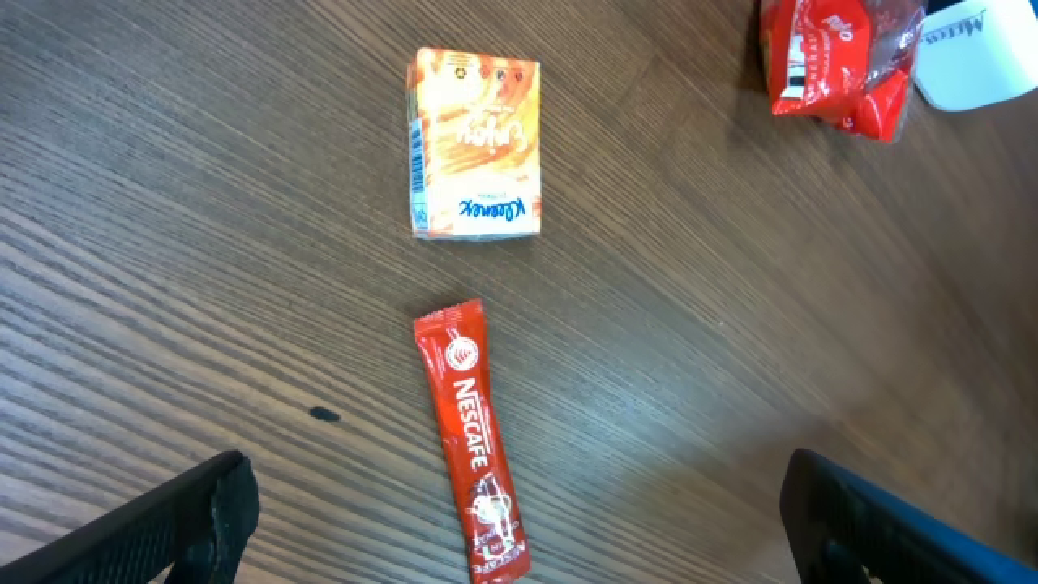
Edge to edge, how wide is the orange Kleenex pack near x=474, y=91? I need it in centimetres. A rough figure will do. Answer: Around 5 cm, I'd say.
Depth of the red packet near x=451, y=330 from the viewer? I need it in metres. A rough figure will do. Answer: I'd estimate 0.24 m.
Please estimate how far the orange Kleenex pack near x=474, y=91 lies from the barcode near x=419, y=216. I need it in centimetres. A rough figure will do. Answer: About 6 cm, straight-line.
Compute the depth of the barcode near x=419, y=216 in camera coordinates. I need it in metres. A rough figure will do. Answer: The camera is 0.22 m from the barcode near x=419, y=216.
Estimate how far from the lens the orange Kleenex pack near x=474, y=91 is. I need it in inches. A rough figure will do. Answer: Looks like 8 in.
